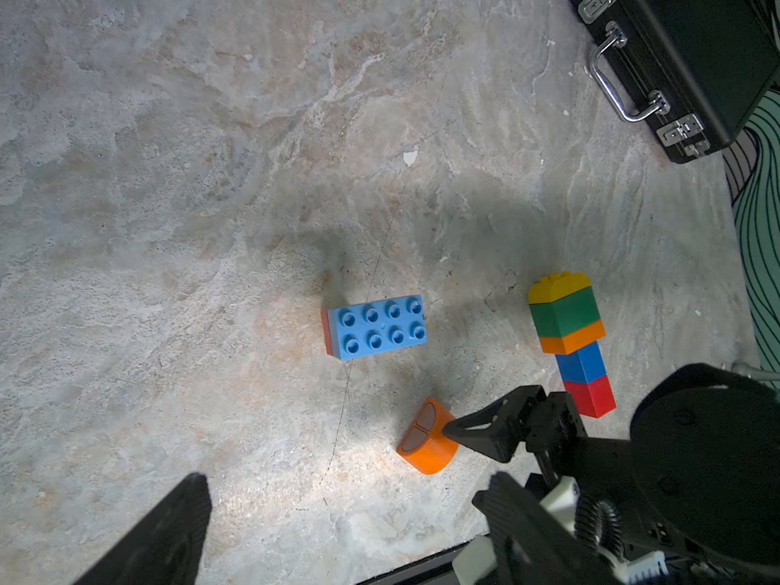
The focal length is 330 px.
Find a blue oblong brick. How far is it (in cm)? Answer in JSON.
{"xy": [373, 327], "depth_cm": 21.7}
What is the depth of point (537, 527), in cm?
7.1
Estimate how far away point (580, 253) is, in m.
0.426
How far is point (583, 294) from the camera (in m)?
0.379
